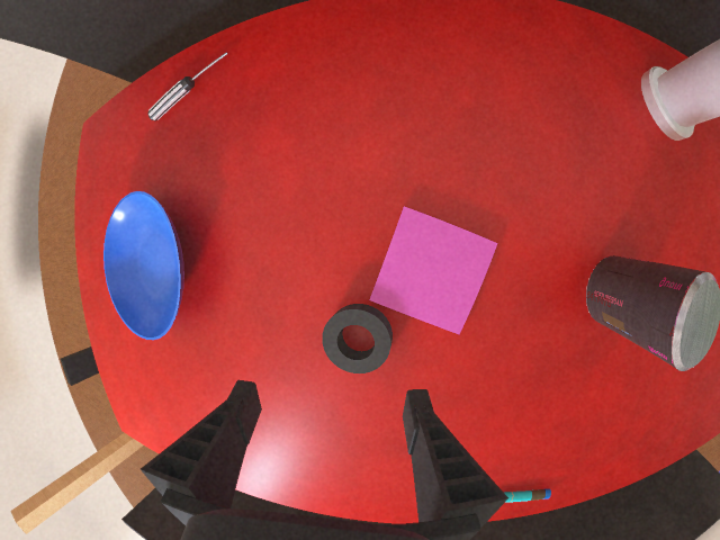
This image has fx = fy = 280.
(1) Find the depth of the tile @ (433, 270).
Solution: 217mm
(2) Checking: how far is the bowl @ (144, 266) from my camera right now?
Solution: 288mm
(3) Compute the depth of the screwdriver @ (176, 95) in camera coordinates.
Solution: 238mm
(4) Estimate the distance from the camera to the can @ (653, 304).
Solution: 108mm
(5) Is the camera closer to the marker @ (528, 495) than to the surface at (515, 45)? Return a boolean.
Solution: False
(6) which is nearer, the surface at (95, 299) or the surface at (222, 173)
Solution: The surface at (222, 173)
